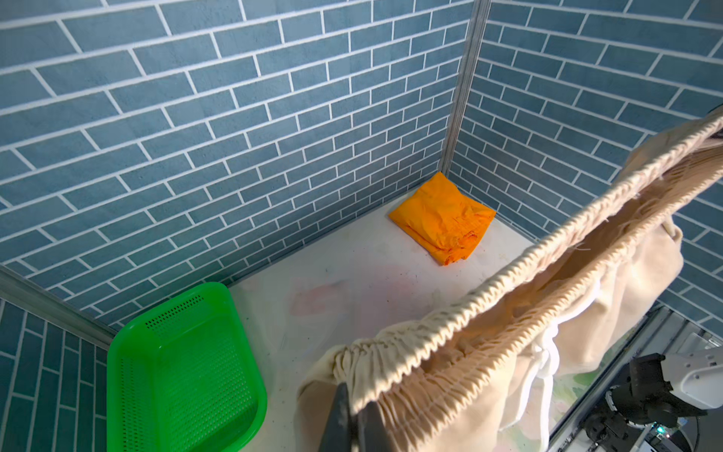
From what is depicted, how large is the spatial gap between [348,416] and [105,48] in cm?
56.4

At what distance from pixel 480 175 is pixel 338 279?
0.642 meters

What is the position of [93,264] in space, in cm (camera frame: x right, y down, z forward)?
(-55.3, 3.9, 54.0)

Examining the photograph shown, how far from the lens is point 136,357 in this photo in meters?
0.600

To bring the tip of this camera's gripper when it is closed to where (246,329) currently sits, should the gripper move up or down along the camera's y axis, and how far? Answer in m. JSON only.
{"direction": "down", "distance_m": 0.159}

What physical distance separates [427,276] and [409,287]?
0.068m

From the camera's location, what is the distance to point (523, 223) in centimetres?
88.5

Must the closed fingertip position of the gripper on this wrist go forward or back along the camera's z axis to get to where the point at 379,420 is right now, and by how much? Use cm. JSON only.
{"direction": "back", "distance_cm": 2.1}

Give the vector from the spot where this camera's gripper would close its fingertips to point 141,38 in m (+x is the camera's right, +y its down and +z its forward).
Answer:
(-0.320, -0.344, 0.292)

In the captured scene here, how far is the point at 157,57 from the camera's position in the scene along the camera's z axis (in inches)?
16.08

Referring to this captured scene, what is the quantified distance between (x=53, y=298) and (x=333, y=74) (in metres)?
0.758

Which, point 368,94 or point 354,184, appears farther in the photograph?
point 354,184

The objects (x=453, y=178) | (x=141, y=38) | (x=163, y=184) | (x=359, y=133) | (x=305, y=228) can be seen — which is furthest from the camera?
(x=453, y=178)

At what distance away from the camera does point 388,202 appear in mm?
963

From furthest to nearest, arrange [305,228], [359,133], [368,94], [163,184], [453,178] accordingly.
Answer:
[453,178], [305,228], [359,133], [368,94], [163,184]

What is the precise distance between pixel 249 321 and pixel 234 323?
8.6 cm

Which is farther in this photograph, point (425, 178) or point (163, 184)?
point (425, 178)

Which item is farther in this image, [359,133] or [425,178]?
[425,178]

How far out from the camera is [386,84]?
27.13 inches

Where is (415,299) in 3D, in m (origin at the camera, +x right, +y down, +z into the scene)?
(0.173, 0.142, 0.695)

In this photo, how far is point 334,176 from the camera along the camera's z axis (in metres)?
0.783

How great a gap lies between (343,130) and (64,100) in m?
0.523

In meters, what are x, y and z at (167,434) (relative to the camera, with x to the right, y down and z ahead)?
(-0.391, 0.375, 0.534)

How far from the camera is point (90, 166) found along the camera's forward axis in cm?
44.3

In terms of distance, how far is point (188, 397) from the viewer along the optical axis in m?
0.575

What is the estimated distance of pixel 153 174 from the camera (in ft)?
1.651

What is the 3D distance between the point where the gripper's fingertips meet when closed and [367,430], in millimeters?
26
